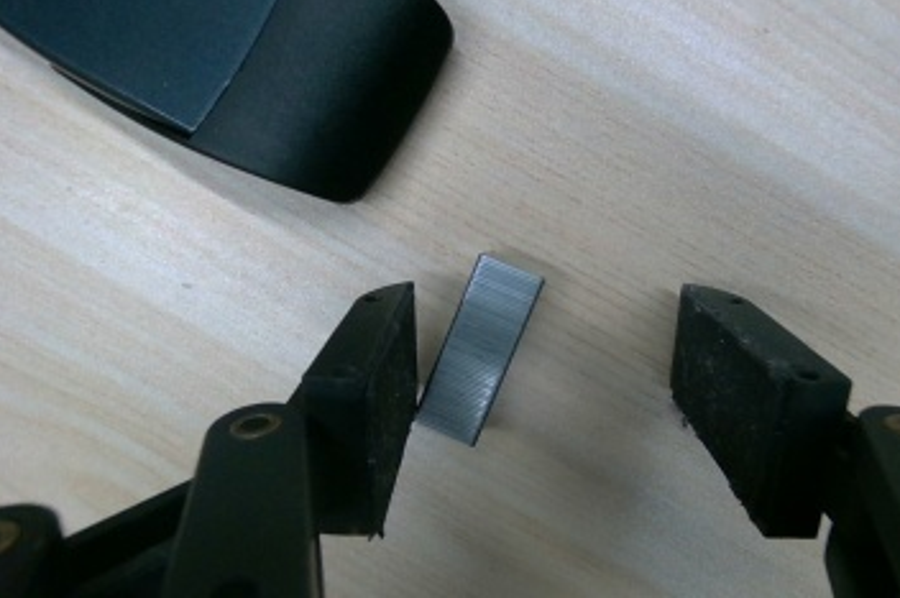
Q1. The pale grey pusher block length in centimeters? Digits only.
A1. 3.1

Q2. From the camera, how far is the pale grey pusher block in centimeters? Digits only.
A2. 9.8

